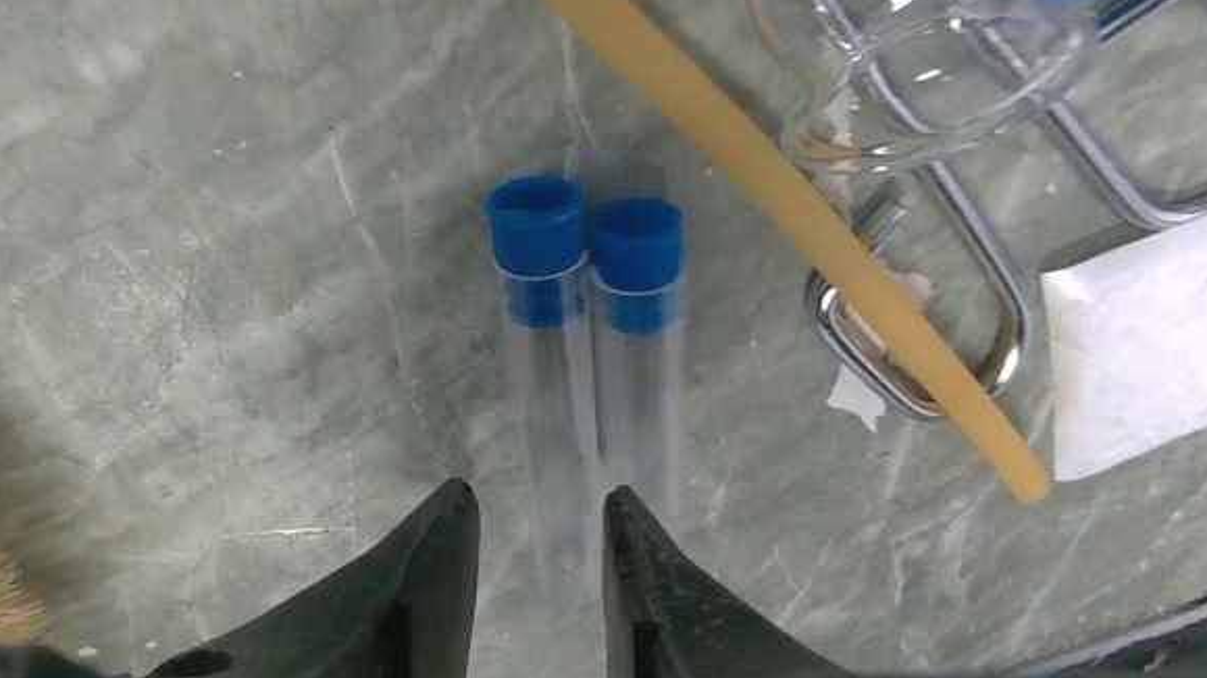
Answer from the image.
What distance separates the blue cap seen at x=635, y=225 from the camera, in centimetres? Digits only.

12.2

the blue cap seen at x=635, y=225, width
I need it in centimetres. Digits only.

1.2

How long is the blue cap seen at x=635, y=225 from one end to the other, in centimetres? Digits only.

1.9

